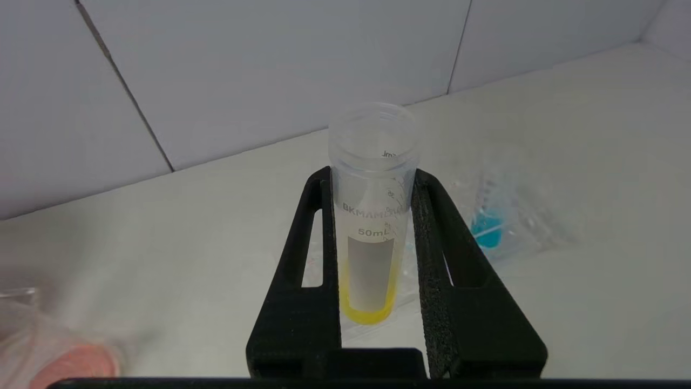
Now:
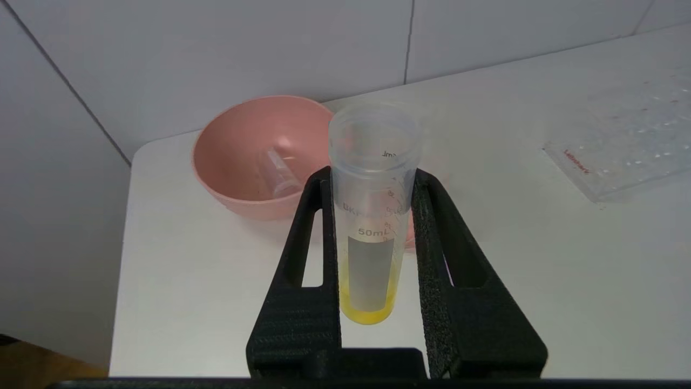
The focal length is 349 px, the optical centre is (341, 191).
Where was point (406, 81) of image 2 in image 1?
[171, 171]
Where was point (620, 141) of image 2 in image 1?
hidden
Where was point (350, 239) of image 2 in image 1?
moved
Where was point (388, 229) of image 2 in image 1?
moved
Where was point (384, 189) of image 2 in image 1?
moved
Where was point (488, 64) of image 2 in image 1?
[278, 142]
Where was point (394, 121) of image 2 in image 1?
moved
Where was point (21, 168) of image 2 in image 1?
out of view
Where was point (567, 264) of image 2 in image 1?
out of view
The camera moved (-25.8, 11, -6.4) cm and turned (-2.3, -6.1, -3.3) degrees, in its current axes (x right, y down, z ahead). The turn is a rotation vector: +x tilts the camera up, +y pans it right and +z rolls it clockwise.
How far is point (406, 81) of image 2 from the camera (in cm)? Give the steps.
Same point in image 1: (171, 171)
Lens distortion: small
Without the rotation = (171, 171) rotated by (2.3, 6.1, 3.3) degrees = (216, 150)
Disparity in x = 216 − 406 = -190 px
Pixels from centre = 216 − 341 = -125 px
Depth = (focal length × move right − pixels from centre × move ahead) ÷ disparity = (349 × (-25.8) − (-125) × (-6.4)) ÷ (-190) = (-9004.2 − 800) ÷ (-190) = -9804.2 ÷ (-190) = 51.6 cm
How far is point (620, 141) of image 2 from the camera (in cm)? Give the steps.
Same point in image 1: hidden, so can't triangulate
Estimated depth ≈ 41.9 cm
